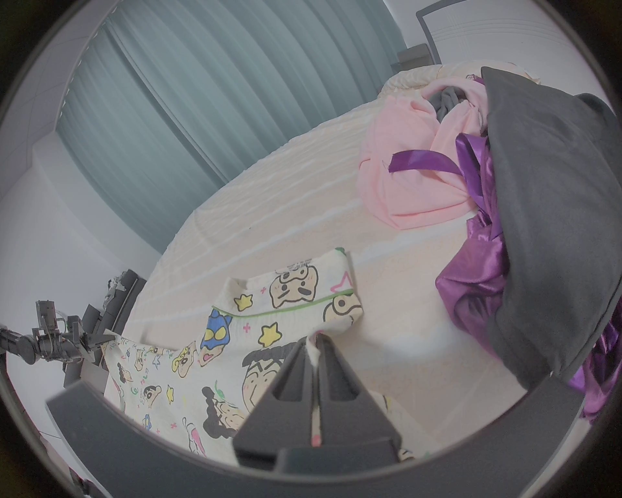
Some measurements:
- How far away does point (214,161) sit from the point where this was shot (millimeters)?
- roughly 1139 millimeters
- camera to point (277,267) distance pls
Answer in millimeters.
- roughly 180 millimeters
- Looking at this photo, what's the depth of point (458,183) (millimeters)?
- roughly 105 millimeters
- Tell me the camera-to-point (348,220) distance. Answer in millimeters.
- roughly 173 millimeters
